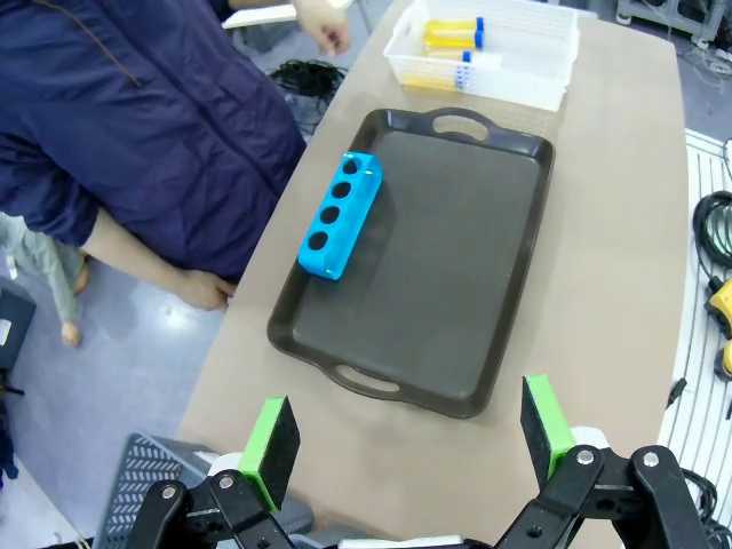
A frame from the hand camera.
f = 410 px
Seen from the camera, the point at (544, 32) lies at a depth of 610mm.
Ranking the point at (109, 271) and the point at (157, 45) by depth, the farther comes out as the point at (109, 271).
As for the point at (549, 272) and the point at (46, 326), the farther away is the point at (46, 326).
